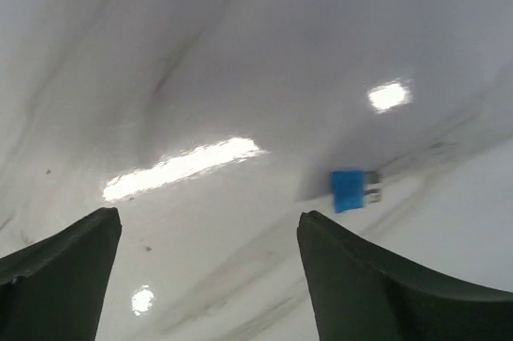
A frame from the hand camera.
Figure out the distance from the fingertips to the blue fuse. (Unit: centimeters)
6.5
